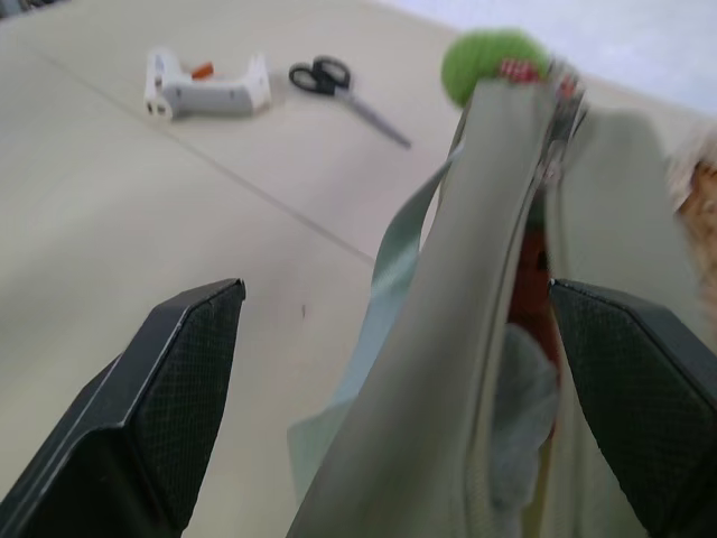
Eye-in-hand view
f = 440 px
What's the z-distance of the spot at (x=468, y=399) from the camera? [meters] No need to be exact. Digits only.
0.10

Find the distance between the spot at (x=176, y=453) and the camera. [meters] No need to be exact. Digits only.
0.07

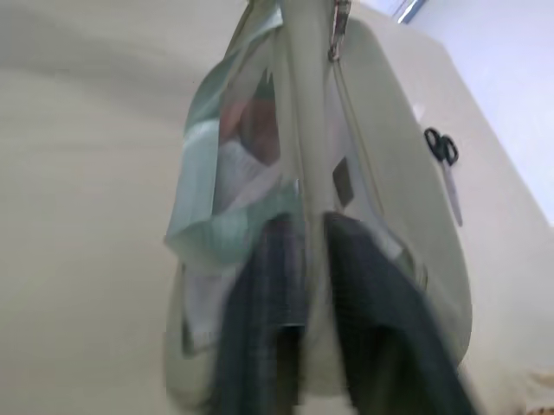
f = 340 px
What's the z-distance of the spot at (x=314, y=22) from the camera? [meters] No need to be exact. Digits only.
0.14

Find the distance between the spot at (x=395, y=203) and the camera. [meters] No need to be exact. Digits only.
0.13

